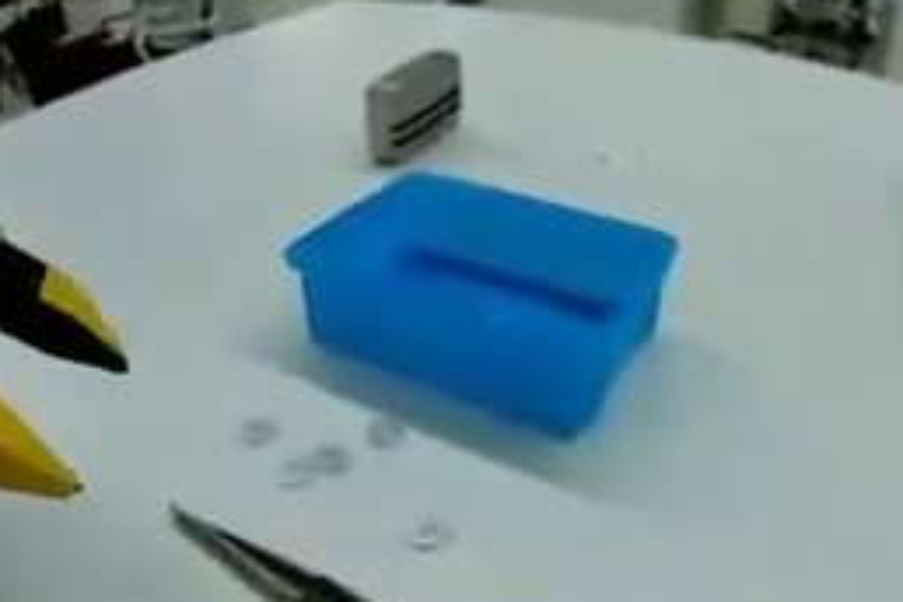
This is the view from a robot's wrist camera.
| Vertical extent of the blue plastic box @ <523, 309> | 52 mm. |
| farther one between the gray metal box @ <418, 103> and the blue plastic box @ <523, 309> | The gray metal box. |
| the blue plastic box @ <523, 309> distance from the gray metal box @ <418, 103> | 248 mm. |
